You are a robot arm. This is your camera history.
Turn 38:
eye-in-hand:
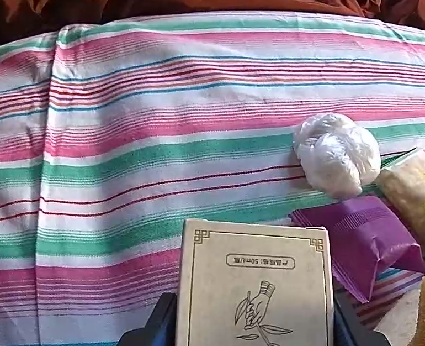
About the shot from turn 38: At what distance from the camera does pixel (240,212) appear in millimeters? I'd say 180 millimeters.
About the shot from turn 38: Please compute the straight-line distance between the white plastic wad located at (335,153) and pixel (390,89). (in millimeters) Around 152 millimeters.
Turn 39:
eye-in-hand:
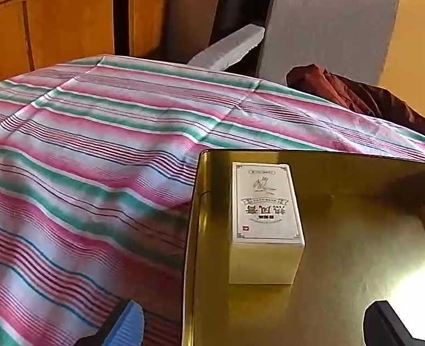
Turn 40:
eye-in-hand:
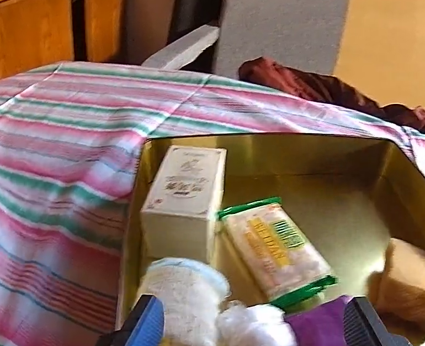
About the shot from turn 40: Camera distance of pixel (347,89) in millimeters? Maybe 606 millimeters.
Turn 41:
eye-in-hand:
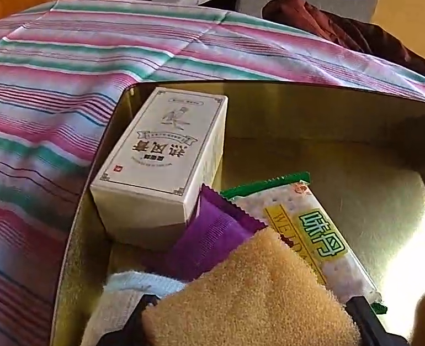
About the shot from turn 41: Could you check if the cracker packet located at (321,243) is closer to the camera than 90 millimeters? no
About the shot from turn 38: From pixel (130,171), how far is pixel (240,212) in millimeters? About 67 millimeters, straight-line.
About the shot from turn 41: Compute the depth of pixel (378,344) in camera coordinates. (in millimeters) Approximately 77 millimeters.
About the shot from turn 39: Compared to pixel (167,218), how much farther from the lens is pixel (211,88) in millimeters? by 234 millimeters
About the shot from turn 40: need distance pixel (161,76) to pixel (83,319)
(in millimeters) Just about 477 millimeters.
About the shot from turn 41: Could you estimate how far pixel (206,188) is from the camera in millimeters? Roughly 182 millimeters from the viewpoint.
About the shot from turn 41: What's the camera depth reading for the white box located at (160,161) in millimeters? 177 millimeters from the camera.
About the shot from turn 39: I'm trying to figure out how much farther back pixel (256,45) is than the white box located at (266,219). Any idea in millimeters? It's 718 millimeters deeper.
